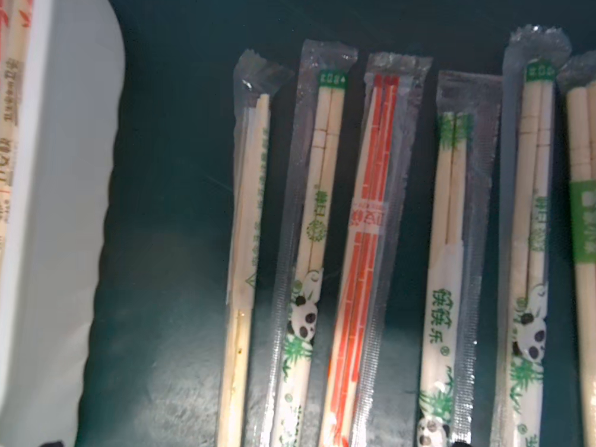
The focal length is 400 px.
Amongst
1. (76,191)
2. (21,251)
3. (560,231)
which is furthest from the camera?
(560,231)

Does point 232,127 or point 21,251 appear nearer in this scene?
point 21,251

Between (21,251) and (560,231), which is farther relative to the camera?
(560,231)

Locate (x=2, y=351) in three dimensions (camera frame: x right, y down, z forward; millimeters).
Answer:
(-86, 34, 103)

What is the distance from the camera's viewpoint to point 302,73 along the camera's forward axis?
164mm

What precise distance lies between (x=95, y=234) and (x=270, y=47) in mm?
101

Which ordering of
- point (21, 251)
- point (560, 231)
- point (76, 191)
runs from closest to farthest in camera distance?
1. point (21, 251)
2. point (76, 191)
3. point (560, 231)

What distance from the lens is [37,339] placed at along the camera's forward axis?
0.119 metres

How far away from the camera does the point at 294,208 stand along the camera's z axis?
6.46 inches

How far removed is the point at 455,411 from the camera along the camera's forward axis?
0.159 m

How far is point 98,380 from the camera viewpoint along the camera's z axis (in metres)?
0.167

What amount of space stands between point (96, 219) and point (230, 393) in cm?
8.8

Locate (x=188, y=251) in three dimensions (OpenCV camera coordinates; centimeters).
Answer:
(-4.7, 1.1, 16.6)

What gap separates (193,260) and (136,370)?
5.3cm

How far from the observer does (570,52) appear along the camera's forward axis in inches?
6.31

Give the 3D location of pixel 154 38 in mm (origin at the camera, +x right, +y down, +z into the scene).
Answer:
(-62, -73, 168)

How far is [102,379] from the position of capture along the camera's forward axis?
0.548 feet

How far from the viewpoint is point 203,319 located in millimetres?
165

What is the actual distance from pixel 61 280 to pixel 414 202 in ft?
0.439

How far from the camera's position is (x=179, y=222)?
166 millimetres

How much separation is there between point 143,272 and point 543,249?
156 mm

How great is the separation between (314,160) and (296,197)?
1.5 cm

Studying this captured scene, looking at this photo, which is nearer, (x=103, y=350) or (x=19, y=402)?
(x=19, y=402)
